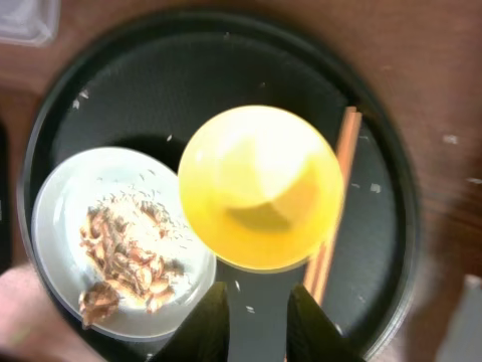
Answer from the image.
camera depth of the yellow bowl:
277 mm
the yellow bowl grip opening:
119 mm
